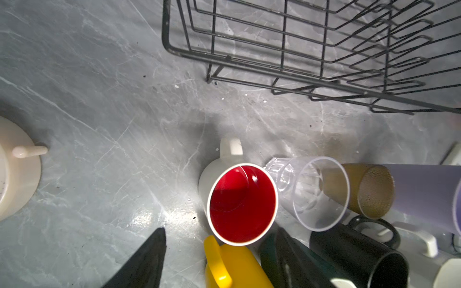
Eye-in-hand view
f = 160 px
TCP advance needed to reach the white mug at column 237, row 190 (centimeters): 13.1
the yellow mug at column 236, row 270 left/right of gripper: right
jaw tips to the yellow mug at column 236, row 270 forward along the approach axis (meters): 0.047
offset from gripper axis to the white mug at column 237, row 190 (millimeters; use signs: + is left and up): [-28, -81]
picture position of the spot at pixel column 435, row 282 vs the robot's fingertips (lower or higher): lower
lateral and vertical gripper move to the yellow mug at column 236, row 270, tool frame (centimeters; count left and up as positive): [-1.9, -12.3]
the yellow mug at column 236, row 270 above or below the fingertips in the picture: below
